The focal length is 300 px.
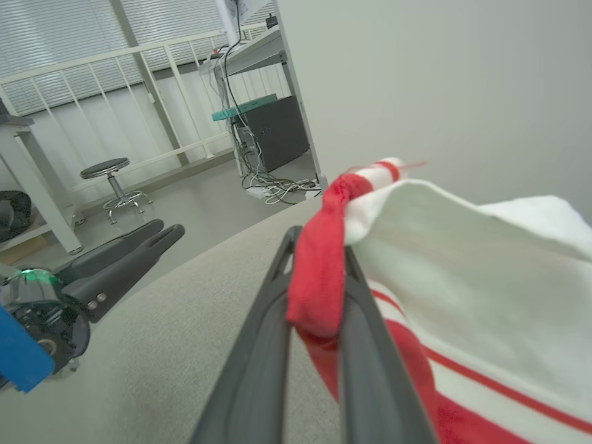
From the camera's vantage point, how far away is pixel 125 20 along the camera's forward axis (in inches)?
93.42

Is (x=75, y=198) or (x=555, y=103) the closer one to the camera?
(x=555, y=103)

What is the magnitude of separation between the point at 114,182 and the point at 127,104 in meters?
0.719

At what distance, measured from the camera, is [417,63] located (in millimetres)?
619

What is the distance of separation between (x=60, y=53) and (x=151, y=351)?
284.3 centimetres

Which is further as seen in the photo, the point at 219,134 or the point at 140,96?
the point at 219,134

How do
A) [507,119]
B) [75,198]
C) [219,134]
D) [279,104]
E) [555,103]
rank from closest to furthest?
[555,103] < [507,119] < [279,104] < [75,198] < [219,134]

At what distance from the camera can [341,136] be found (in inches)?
36.74

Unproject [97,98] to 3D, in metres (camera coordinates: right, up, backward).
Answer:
(-1.596, 0.994, -2.462)

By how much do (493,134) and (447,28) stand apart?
0.223m

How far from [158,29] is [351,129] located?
2.455m

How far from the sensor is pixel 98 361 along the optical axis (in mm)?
369

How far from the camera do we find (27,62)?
7.137 ft

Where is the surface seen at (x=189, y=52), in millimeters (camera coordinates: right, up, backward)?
(-934, 1486, -2651)

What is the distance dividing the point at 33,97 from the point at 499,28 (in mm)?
2957

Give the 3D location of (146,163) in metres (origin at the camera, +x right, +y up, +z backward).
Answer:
(-1.326, 0.525, -2.735)

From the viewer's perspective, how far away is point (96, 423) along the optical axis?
0.291 metres

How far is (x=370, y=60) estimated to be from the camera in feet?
2.353

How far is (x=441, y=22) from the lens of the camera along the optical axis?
21.43 inches

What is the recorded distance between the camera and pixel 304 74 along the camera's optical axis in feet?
3.096

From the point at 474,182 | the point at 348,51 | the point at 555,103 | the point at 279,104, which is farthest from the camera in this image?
the point at 279,104

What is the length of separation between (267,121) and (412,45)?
61.35 inches

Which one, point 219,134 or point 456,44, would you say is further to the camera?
point 219,134
